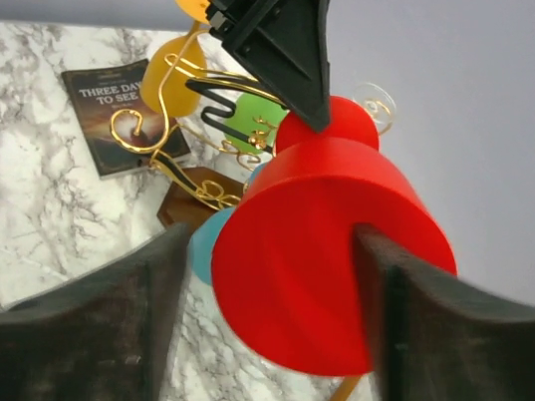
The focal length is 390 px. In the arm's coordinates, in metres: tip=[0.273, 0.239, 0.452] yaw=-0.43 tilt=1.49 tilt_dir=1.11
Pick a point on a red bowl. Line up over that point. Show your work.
Red bowl: pixel (283, 281)
Where the gripper would land: (270, 229)
Gap right in the picture ≈ 0.006 m
Gap up in the picture ≈ -0.019 m
Picture right, in the arm's axes = (cos(yaw), sin(yaw)) = (cos(-0.43), sin(-0.43)) = (0.909, -0.417)
Picture up, in the arm's axes = (-sin(yaw), cos(yaw)) = (0.417, 0.909)
Move = gap right × picture right + gap up × picture up = 0.006 × (0.909, -0.417) + (-0.019) × (0.417, 0.909) = (-0.002, -0.020) m
Target = tip + move = (0.273, 0.239) + (-0.002, -0.020) = (0.271, 0.219) m
Distance to move = √((-0.002)² + (-0.020)²) = 0.02010 m
Already lined up (within 0.02 m)? 0.02010 ≥ 0.02, so no
